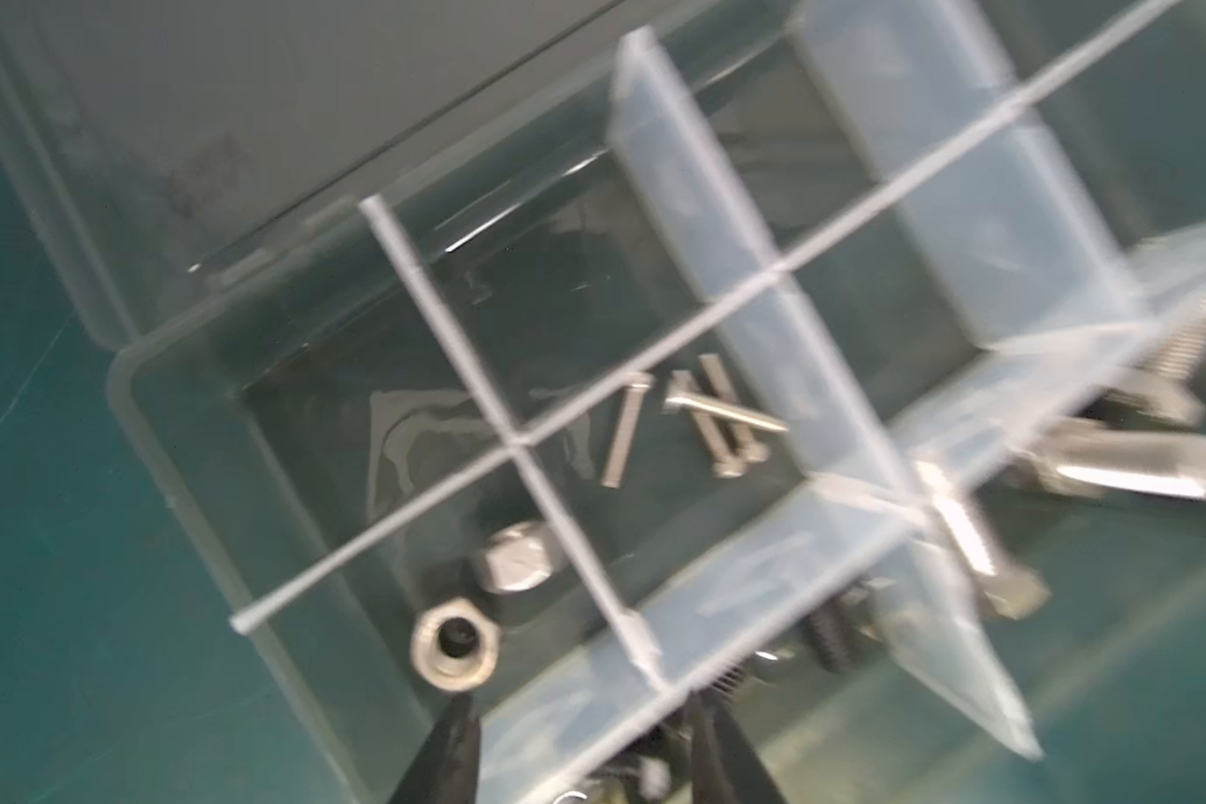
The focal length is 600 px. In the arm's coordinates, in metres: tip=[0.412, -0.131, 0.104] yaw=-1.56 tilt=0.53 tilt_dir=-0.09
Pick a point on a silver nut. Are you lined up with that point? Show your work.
Silver nut: at (452, 643)
Going straight down, the gripper lands at: (558, 591)
Gap right in the picture ≈ -0.032 m
Gap up in the picture ≈ -0.014 m
Picture right, in the arm's axes = (cos(yaw), sin(yaw)) = (cos(-1.56), sin(-1.56)) = (0.011, -1.000)
Picture up, in the arm's axes = (-sin(yaw), cos(yaw)) = (1.000, 0.011)
Move = gap right × picture right + gap up × picture up = -0.032 × (0.011, -1.000) + (-0.014) × (1.000, 0.011) = (-0.014, 0.032) m
Goal = tip + move = (0.412, -0.131) + (-0.014, 0.032) = (0.398, -0.099) m
Length of the move = √((-0.014)² + 0.032²) = 0.035 m
Lined up (within 0.02 m)? 0.035 ≥ 0.02, so no
